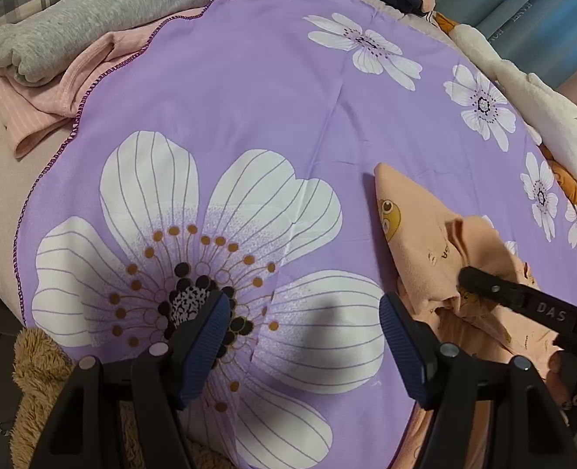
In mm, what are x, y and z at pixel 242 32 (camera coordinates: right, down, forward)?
(-57, -227, 237)

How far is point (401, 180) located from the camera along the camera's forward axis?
20.3 centimetres

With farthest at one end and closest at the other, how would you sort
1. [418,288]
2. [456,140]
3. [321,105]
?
[456,140], [321,105], [418,288]

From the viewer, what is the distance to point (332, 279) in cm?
16.6

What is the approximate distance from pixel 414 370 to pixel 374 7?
0.70m

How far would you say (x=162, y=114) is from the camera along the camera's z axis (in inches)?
6.48

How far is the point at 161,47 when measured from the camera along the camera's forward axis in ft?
0.56

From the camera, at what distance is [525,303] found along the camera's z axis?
0.378 feet

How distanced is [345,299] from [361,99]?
8.97 inches

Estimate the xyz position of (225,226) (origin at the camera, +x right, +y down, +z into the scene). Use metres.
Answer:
(-0.036, -0.005, 0.153)

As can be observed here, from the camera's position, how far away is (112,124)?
0.14m

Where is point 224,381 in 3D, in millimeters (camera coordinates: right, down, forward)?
(-32, 70, 113)

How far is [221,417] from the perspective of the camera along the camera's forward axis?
10.5 centimetres

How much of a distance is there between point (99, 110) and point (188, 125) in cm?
7.1

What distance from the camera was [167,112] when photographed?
0.17 meters

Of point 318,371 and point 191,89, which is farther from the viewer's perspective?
point 191,89

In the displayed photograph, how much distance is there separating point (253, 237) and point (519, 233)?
0.44 meters

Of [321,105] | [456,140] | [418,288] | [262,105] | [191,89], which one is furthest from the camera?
[456,140]

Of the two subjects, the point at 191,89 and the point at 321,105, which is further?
the point at 321,105

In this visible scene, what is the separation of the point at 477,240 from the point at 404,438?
16.8 cm

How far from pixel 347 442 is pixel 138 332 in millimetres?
137

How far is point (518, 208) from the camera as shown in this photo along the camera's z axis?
1.203 ft

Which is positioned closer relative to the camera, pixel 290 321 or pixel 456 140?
pixel 290 321
